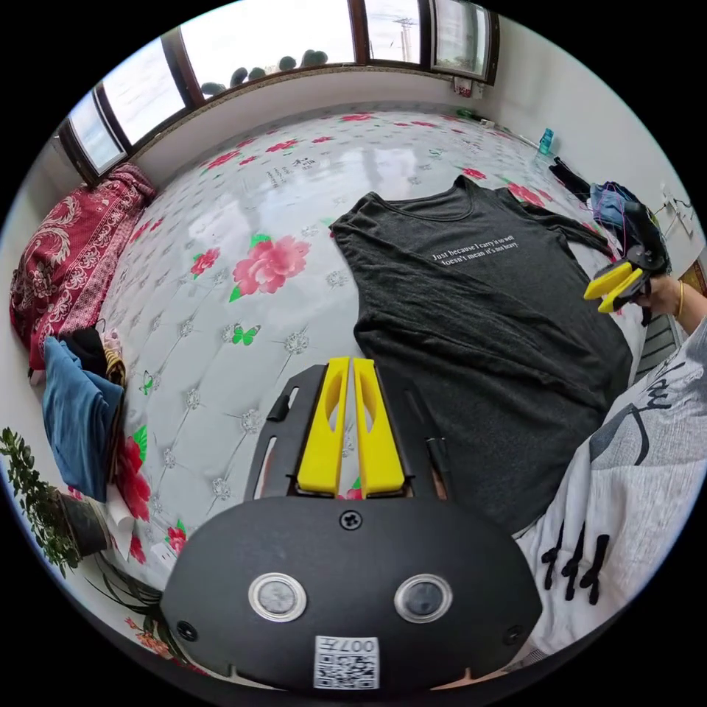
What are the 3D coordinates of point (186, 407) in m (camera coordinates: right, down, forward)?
(-0.236, 0.067, 0.221)

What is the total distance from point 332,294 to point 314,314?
0.036m

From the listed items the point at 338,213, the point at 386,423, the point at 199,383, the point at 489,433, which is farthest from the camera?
the point at 338,213

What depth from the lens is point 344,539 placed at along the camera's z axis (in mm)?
41

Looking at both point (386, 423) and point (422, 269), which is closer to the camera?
point (386, 423)

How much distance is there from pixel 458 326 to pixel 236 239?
396 millimetres

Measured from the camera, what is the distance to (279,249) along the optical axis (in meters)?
0.285

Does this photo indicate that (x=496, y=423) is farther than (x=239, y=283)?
No

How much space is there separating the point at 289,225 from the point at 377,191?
0.181 meters

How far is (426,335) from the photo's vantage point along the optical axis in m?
0.212

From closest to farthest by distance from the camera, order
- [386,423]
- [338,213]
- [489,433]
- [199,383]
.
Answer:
[386,423], [489,433], [199,383], [338,213]

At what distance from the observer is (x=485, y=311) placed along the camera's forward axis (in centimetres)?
22.8

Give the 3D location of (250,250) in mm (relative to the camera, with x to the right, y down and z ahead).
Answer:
(-181, -181, 291)

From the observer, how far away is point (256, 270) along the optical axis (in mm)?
276

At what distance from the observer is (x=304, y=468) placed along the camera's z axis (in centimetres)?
6.4

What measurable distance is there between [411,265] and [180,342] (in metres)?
0.363

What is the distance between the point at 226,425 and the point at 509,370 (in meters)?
0.340

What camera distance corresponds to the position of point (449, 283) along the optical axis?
23.9 cm

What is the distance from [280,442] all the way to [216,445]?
0.692 feet

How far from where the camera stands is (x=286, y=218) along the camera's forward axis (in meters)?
0.309

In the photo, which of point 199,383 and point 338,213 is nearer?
point 199,383

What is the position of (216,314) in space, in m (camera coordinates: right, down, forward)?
(-0.211, -0.065, 0.259)

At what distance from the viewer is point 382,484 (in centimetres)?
6.1
